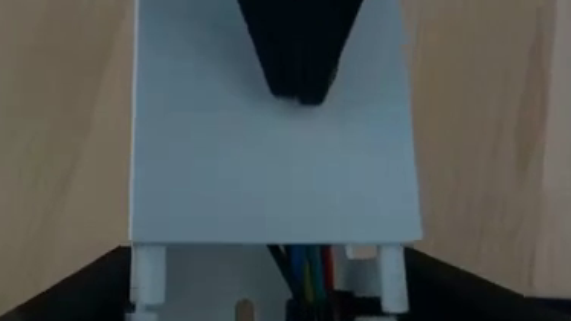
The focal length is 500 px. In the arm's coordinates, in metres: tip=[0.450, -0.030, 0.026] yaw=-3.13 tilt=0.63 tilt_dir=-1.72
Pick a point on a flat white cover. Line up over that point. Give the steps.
Flat white cover: pixel (272, 158)
Going straight down, the gripper lands at: (268, 264)
Gap right in the image ≈ -0.006 m
Gap up in the image ≈ 0.013 m
Image right, in the arm's axes = (cos(yaw), sin(yaw)) = (cos(-3.13), sin(-3.13)) = (-1.000, -0.012)
Image up, in the arm's axes = (-sin(yaw), cos(yaw)) = (0.012, -1.000)
Move = gap right × image right + gap up × image up = -0.006 × (-1.000, -0.012) + 0.013 × (0.012, -1.000) = (0.006, -0.013) m
Target = tip + move = (0.450, -0.030) + (0.006, -0.013) = (0.456, -0.043) m
Length of the move = √(0.006² + (-0.013)²) = 0.014 m
Already lined up (within 0.02 m)? 0.014 < 0.02, so yes
